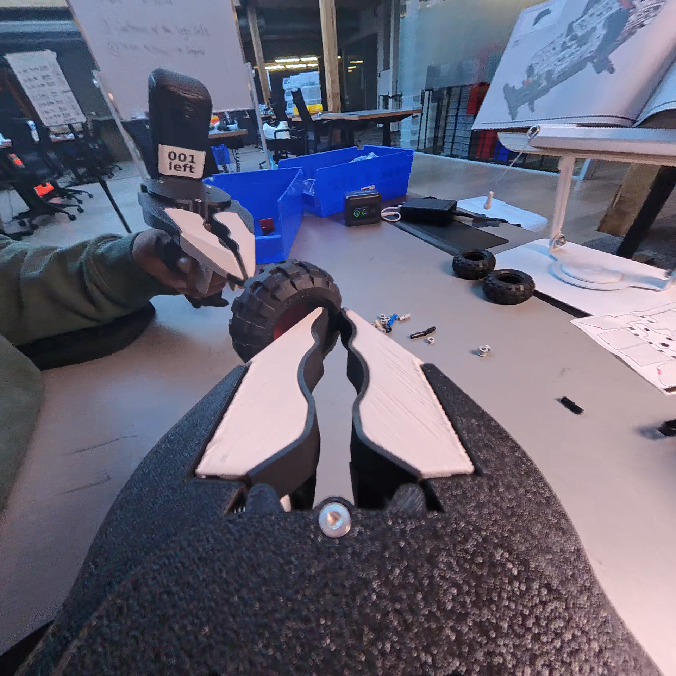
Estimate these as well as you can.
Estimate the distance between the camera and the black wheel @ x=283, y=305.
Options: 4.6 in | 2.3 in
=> 4.6 in
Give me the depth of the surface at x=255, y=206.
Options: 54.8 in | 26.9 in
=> 26.9 in
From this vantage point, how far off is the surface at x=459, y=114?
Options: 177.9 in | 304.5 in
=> 177.9 in
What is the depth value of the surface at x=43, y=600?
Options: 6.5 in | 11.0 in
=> 6.5 in
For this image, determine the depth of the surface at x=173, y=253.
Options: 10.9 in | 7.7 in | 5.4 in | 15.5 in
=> 10.9 in
